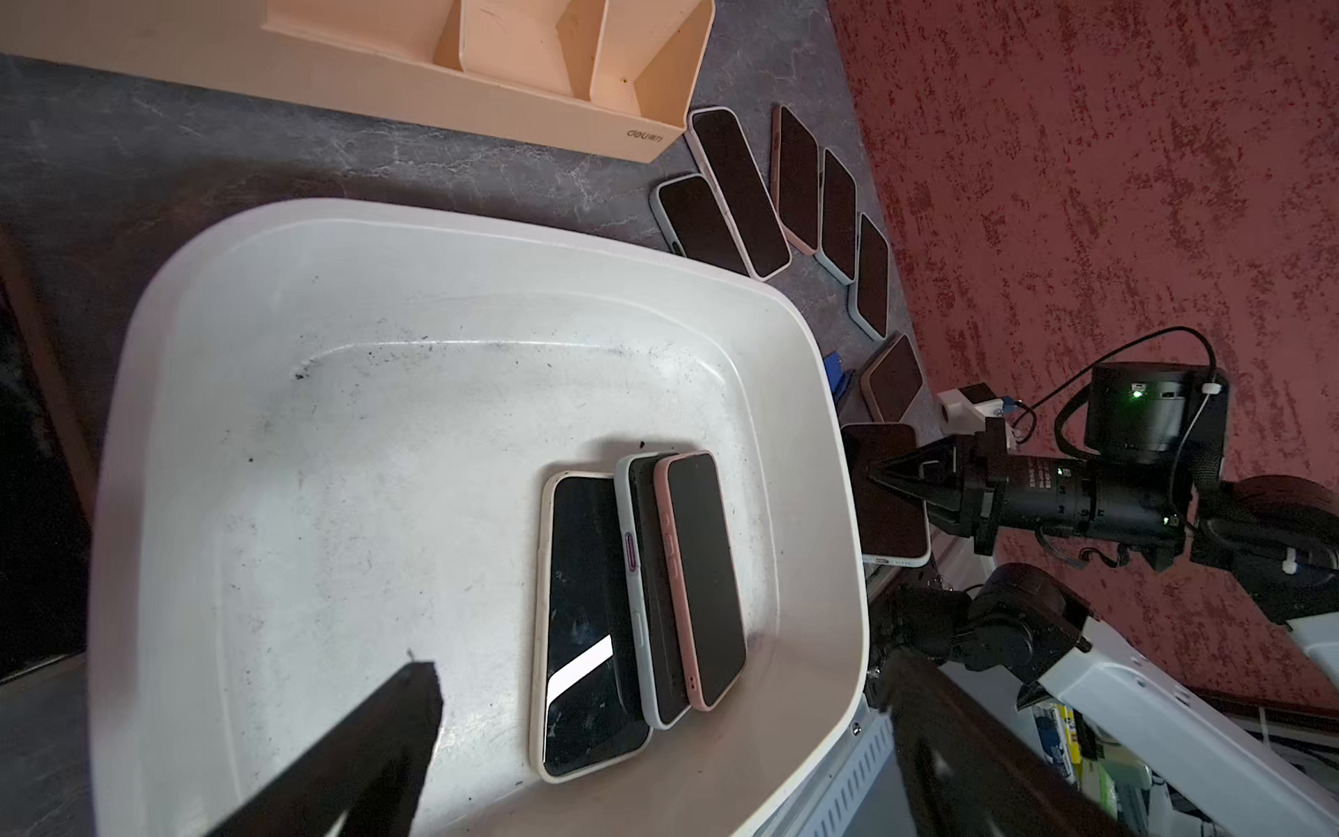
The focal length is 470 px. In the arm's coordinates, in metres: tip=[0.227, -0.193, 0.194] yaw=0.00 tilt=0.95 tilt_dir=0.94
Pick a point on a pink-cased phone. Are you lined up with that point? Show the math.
Pink-cased phone: pixel (722, 620)
Where the gripper would land if lowered vertically: (433, 600)
Gap right in the image ≈ 0.181 m
Gap up in the image ≈ -0.023 m
Image right, in the arm's axes = (cos(yaw), sin(yaw)) = (cos(0.00), sin(0.00)) = (1.000, 0.000)
Image up, in the arm's axes = (-sin(yaw), cos(yaw)) = (0.000, 1.000)
Move = gap right · image right + gap up · image up = 0.181 · (1.000, 0.000) + (-0.023) · (0.000, 1.000) = (0.181, -0.023) m
New position = tip + move = (0.227, -0.193) + (0.181, -0.023) = (0.408, -0.216) m
Distance to move = √(0.181² + (-0.023)²) = 0.182 m
Lined up (within 0.02 m)? 0.182 ≥ 0.02, so no
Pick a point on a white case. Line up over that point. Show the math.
White case: pixel (699, 155)
Where the gripper would land if lowered vertically: (433, 600)
Gap right in the image ≈ 0.177 m
Gap up in the image ≈ 0.333 m
Image right, in the arm's axes = (cos(yaw), sin(yaw)) = (cos(0.00), sin(0.00)) = (1.000, 0.000)
Image up, in the arm's axes = (-sin(yaw), cos(yaw)) = (0.000, 1.000)
Move = gap right · image right + gap up · image up = 0.177 · (1.000, 0.000) + 0.333 · (0.000, 1.000) = (0.177, 0.333) m
New position = tip + move = (0.227, -0.193) + (0.177, 0.333) = (0.404, 0.140) m
Distance to move = √(0.177² + 0.333²) = 0.377 m
Already lined up (within 0.02 m)? 0.377 ≥ 0.02, so no
